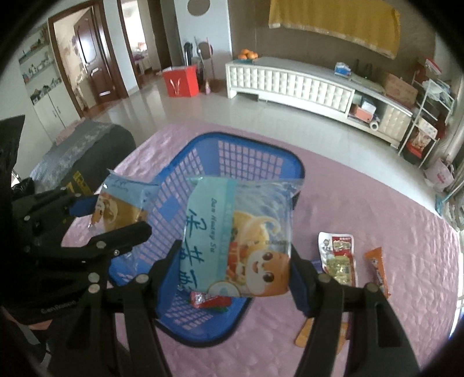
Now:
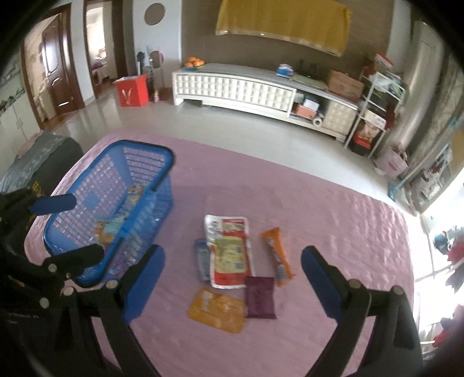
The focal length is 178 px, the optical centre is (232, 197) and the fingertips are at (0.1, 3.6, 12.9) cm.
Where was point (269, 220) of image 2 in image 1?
[369, 237]
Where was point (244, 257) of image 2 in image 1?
[351, 278]
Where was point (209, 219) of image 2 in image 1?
[321, 237]
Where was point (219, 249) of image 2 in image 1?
[331, 271]
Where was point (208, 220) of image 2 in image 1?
[321, 239]
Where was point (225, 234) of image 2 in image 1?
[335, 253]
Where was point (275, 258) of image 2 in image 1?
[378, 279]
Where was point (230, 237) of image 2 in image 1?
[340, 257]
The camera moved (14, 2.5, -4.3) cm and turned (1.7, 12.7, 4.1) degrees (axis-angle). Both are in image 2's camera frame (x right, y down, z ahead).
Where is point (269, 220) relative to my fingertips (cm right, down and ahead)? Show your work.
Same point in image 1: (369, 237)
Lens distortion: too large to triangulate
Depth ≈ 37.2 cm
Right of the camera ≈ 7.8 cm
Down from the camera ≈ 5.0 cm
Offset = (right, down, depth) - fingertips = (7.8, 5.0, 37.2) - (0.1, 3.6, 12.9) = (7.7, 1.4, 24.3) cm
Is that point where the fingertips would close? no
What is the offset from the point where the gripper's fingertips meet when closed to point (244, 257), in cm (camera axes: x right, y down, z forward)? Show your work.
Same point in image 1: (351, 278)
Lens distortion: too large to triangulate
Depth ≈ 31.9 cm
Right of the camera ≈ 2.2 cm
Down from the camera ≈ 11.3 cm
Offset = (right, down, depth) - fingertips = (2.2, 11.3, 31.9) - (0.1, 3.6, 12.9) = (2.1, 7.7, 19.0) cm
Is that point where the fingertips would close? no
